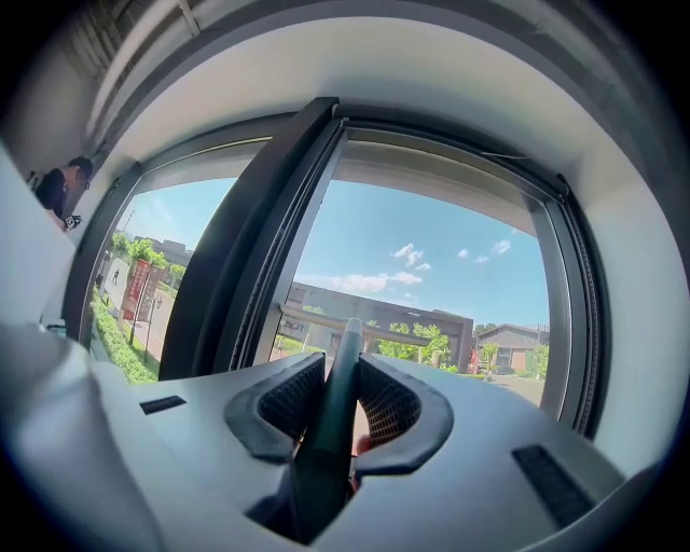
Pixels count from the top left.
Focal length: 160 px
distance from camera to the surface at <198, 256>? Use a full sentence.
The distance between the lens and the surface at <198, 256> is 0.195 m.
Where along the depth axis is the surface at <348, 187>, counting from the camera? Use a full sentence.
From the lens, the surface at <348, 187> is about 0.367 m away.
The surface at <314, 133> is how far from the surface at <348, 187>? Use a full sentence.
The distance separating the surface at <348, 187> and the surface at <314, 133> is roughly 0.154 m.
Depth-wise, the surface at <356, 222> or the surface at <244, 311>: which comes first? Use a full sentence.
The surface at <356, 222> and the surface at <244, 311> differ in depth, and the closer of them is the surface at <244, 311>.
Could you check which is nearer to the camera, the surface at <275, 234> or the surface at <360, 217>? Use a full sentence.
Looking at the surface at <275, 234> and the surface at <360, 217>, the camera sits closer to the surface at <275, 234>.
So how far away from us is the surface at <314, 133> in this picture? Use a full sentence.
The photo places the surface at <314, 133> at a depth of 0.307 m.
